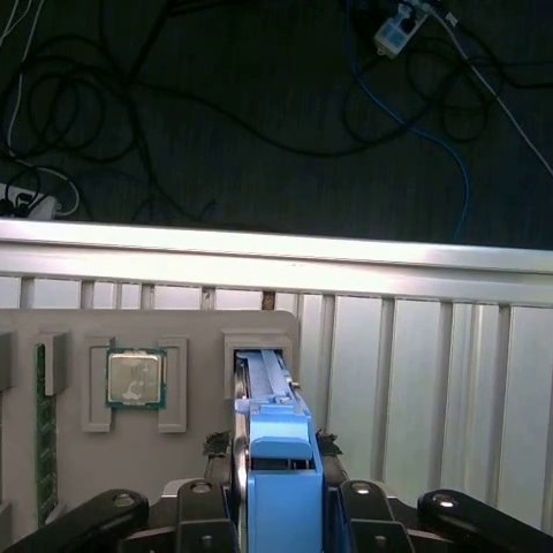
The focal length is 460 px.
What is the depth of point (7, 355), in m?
0.280
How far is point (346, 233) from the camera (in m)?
1.109
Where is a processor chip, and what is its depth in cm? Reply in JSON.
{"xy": [137, 383], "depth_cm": 27.9}
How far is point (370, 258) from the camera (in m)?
0.300
